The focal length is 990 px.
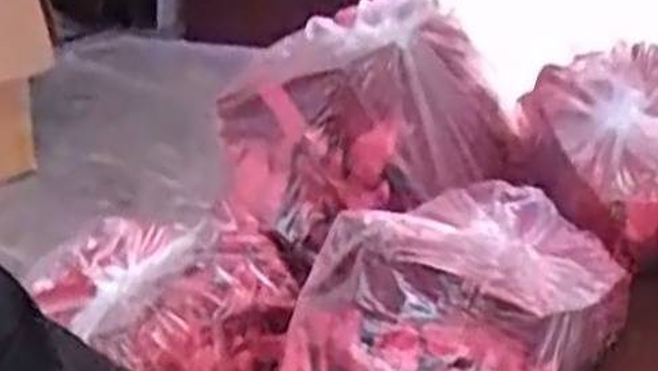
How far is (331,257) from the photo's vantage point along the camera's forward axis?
1.950 feet

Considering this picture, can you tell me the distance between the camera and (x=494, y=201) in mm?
655

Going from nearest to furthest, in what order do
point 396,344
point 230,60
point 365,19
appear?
point 396,344 < point 365,19 < point 230,60

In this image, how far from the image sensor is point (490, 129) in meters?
0.782

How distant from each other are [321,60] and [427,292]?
0.750 feet

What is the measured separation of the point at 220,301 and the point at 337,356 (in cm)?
10.8

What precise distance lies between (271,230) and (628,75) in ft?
0.966

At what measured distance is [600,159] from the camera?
2.419 feet

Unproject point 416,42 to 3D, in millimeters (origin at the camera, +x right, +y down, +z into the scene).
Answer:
(69, -113, 776)

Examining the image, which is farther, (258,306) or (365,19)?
(365,19)

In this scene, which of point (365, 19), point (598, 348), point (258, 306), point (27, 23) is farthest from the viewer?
point (27, 23)

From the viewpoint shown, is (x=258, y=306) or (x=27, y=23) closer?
(x=258, y=306)

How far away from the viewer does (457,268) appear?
1.814 ft

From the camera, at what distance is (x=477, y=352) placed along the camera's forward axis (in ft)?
1.743

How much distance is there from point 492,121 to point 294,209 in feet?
0.566

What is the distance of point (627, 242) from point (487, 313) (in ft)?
0.685

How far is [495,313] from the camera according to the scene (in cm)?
54.3

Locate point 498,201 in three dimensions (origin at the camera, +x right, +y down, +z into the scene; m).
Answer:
(0.113, 0.011, 0.654)

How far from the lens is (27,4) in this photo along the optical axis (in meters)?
2.006

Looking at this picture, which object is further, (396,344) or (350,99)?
(350,99)

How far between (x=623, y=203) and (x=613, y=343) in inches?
5.59

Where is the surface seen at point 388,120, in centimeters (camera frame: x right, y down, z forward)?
(4.4, -4.9, 73.8)

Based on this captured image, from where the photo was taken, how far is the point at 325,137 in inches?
27.54
